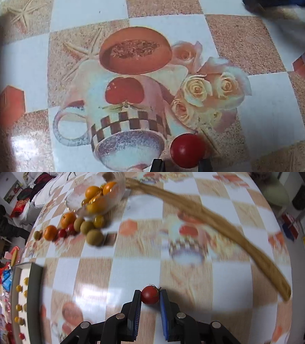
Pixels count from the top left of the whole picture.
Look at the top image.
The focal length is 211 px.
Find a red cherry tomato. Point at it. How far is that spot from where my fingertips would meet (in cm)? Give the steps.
Where the fingertips would meet: at (181, 165), depth ≈ 13.1 cm
Red cherry tomato: at (187, 151), depth ≈ 12.4 cm
Forward = object depth - fingertip depth = 12.4 - 13.1 = -0.7 cm
Right of the fingertips ≈ 0.4 cm
Down from the fingertips ≈ -1.1 cm
Straight-line distance = √(forward² + right² + down²) = √((-0.7)² + 0.4² + (-1.1)²) = 1.4 cm
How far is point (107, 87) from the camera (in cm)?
13.6
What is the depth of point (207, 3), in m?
0.179
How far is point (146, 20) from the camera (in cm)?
15.8
